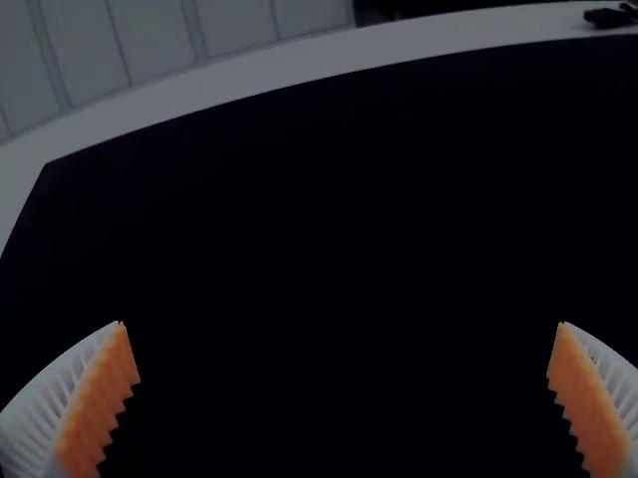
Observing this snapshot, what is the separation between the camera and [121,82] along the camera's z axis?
10.147 feet

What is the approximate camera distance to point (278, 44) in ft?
10.534

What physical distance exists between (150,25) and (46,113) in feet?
3.091

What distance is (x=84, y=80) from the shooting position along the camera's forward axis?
9.862 feet

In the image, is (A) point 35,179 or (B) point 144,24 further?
(B) point 144,24

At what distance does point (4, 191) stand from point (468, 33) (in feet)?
2.528

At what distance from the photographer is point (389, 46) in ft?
2.637

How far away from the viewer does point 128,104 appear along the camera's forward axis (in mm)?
818

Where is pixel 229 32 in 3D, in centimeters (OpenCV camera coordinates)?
(-72.9, -133.9, 308.9)

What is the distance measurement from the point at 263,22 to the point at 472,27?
2580 mm

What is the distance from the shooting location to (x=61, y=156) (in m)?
0.688

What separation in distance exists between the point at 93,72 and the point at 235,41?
0.959 meters

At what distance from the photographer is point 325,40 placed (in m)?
0.882

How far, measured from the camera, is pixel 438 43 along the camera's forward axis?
0.787 m

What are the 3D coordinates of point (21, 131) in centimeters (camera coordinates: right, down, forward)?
(-225.6, -80.9, 306.5)

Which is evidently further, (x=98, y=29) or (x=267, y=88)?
(x=98, y=29)

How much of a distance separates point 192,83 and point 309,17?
8.542 feet

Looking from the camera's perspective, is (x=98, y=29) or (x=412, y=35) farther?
(x=98, y=29)

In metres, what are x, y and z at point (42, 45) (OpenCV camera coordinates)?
(-1.966, -1.312, 2.758)

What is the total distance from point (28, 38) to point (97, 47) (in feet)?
1.760

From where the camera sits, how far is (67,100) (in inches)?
120.17
